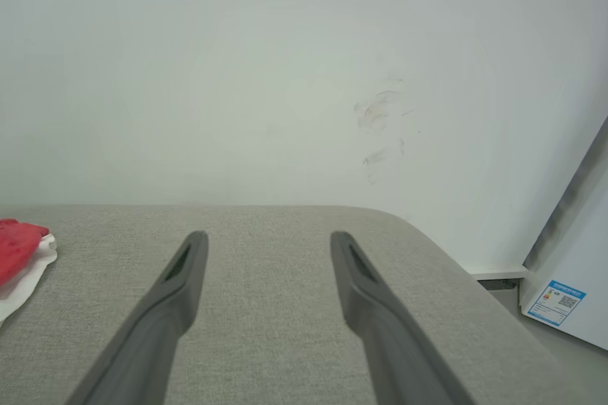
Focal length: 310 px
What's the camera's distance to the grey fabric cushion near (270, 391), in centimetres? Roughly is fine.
20

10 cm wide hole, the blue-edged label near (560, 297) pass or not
yes

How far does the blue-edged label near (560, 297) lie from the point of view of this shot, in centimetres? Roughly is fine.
69

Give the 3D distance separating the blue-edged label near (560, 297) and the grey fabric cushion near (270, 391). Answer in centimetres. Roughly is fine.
85

